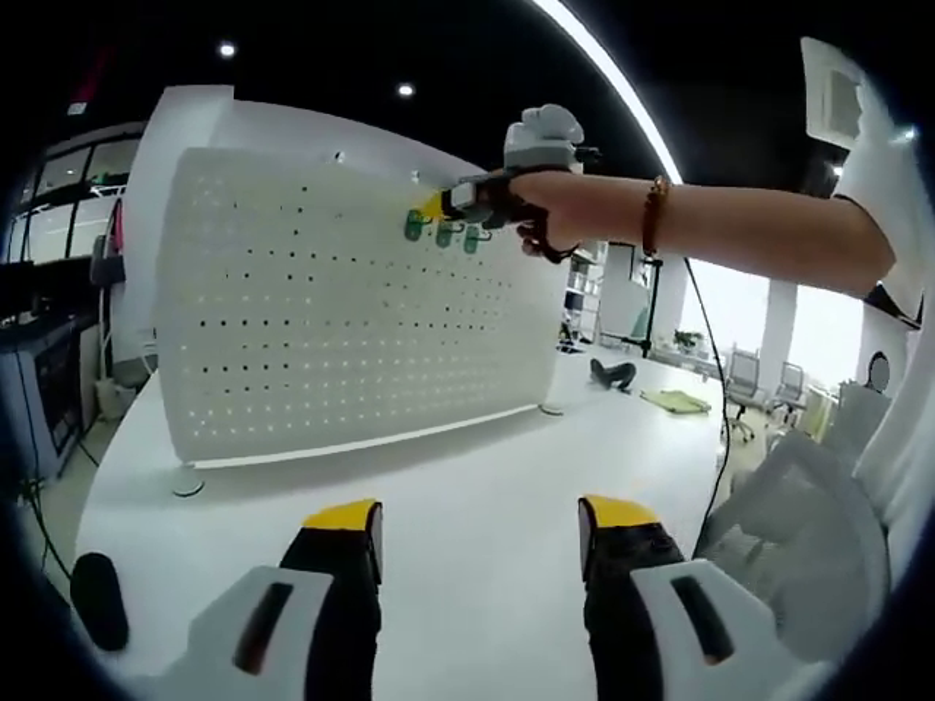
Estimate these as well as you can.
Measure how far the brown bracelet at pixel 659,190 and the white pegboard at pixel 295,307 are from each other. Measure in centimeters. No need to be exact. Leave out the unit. 37
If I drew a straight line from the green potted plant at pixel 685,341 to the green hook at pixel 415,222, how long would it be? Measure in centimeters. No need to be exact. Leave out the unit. 407
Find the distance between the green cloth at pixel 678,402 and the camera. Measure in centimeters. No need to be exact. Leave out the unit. 85
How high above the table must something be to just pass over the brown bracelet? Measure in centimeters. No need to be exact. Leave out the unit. 34
